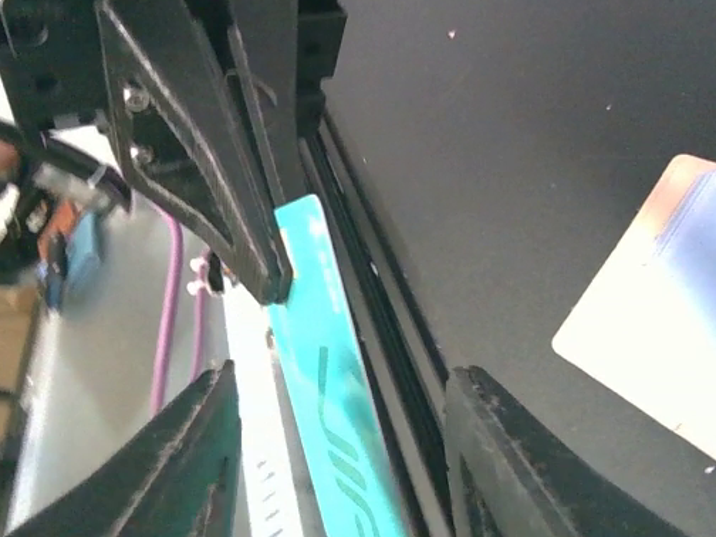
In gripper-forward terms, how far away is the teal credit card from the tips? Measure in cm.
The fingertips would draw level with the teal credit card after a forward move of 1.9 centimetres.
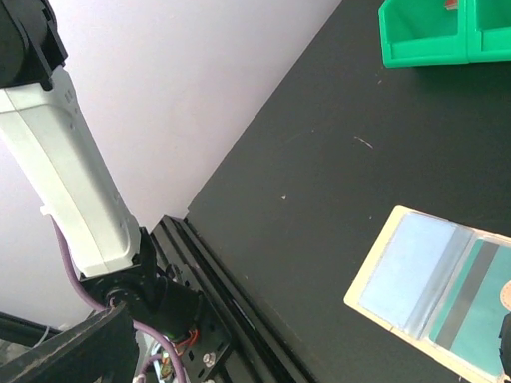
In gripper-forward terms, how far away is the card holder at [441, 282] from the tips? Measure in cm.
The fingertips would draw level with the card holder after a forward move of 17.1 centimetres.
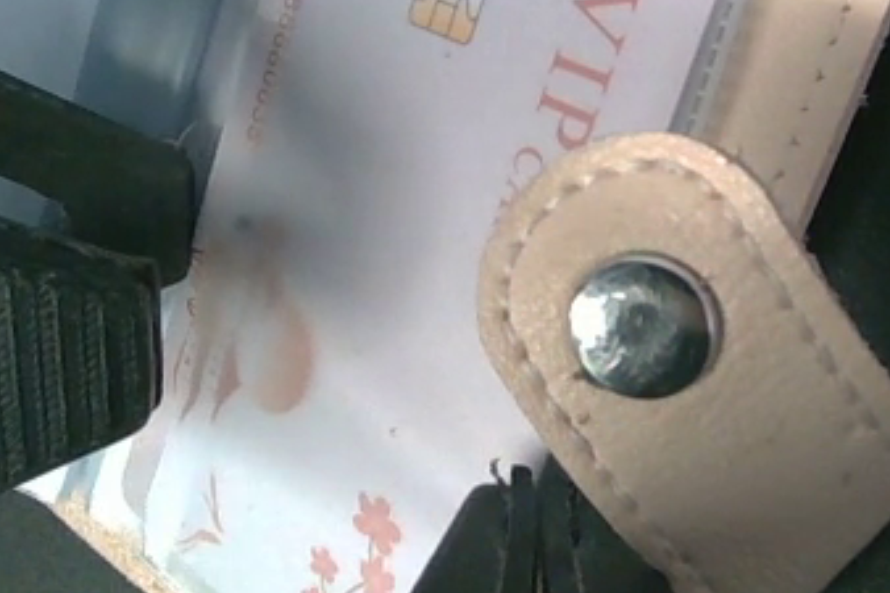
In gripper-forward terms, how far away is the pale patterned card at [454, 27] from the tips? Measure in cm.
The fingertips would draw level with the pale patterned card after a forward move of 2.8 centimetres.
